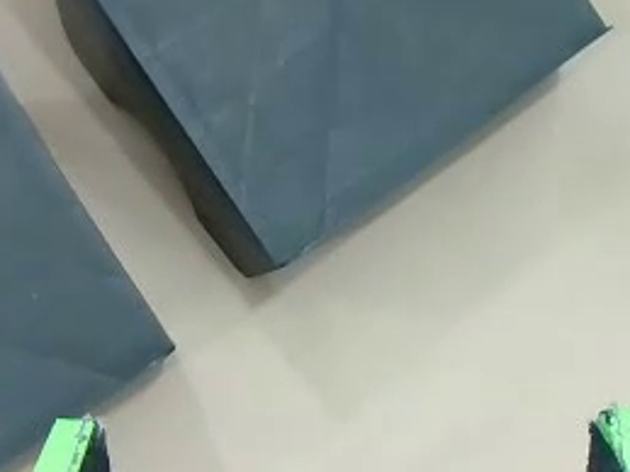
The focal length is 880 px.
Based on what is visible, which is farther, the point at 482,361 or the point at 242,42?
the point at 482,361

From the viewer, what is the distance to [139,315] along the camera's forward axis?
1.192ft

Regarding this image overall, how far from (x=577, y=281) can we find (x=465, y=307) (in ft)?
0.210

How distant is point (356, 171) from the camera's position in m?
0.392

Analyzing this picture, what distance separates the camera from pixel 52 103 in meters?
0.453

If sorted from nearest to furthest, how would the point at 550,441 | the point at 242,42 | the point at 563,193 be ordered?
the point at 242,42 < the point at 550,441 < the point at 563,193

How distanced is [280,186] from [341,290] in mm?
80

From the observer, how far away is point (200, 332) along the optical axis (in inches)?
16.83

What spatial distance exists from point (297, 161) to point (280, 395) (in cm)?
11.6

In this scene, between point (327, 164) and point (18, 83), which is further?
point (18, 83)

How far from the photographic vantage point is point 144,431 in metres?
0.411

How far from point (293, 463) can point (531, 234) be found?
17.2 cm

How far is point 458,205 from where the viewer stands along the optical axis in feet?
1.501

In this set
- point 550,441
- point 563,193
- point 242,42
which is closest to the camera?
point 242,42

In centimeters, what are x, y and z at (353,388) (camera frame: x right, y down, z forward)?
(1.9, 7.4, 42.6)

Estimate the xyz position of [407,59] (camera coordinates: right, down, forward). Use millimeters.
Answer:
(43, -82, 403)

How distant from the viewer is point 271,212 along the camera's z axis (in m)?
0.380

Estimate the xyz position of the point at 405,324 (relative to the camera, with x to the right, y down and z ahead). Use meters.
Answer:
(0.045, 0.045, 0.437)

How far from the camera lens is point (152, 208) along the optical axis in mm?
442

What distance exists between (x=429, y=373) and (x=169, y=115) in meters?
0.178

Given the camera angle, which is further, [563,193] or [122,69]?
[563,193]

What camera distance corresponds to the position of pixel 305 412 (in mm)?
421

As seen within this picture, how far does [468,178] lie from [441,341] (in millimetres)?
89
